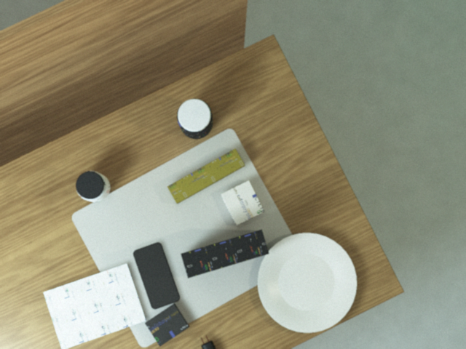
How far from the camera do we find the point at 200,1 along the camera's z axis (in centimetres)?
212.0

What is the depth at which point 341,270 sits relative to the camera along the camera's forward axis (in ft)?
6.682

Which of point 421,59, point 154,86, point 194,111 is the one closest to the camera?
point 194,111

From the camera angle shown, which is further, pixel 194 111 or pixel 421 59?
pixel 421 59

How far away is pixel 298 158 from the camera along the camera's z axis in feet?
6.806

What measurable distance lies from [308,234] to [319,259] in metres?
0.072

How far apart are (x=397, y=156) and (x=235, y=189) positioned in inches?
43.00

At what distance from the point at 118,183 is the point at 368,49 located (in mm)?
1303

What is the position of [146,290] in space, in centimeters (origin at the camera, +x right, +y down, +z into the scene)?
(-21.6, 29.1, 203.3)

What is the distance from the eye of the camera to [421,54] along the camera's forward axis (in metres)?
2.984

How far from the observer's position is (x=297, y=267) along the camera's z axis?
204.4cm

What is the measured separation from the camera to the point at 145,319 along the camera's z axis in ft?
6.641

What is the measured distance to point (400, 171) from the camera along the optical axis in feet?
9.666

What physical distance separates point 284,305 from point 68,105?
95.0 centimetres

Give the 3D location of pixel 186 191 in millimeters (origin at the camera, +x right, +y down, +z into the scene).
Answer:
(-115, 43, 2028)

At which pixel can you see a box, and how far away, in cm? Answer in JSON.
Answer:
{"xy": [206, 176], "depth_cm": 203.2}

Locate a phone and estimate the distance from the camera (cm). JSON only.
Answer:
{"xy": [156, 275], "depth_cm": 203.7}

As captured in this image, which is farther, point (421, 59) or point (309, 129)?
point (421, 59)

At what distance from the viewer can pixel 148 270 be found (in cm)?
203.8
